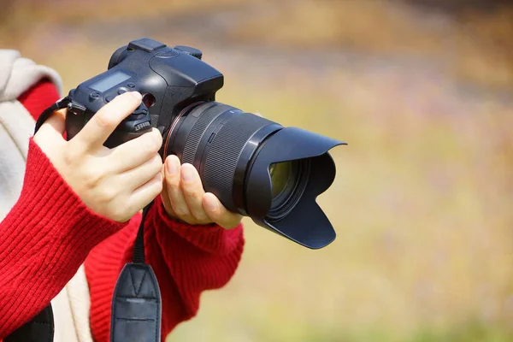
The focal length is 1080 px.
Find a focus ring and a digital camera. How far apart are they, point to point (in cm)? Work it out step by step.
Focus ring: pixel (228, 155), depth ~ 84.5 cm
Digital camera: pixel (217, 138), depth ~ 85.3 cm
Difference in the image plane ~ 1.6 cm
Depth difference = 85.3 - 84.5 = 0.8 cm
Distance = sqrt(difference in the image plane**2 + depth difference**2) = sqrt(1.6**2 + 0.8**2) = 1.8 cm
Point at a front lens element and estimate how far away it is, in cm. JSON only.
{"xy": [286, 186], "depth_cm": 87.9}
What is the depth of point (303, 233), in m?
0.871
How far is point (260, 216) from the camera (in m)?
0.828
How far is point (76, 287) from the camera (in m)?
0.915
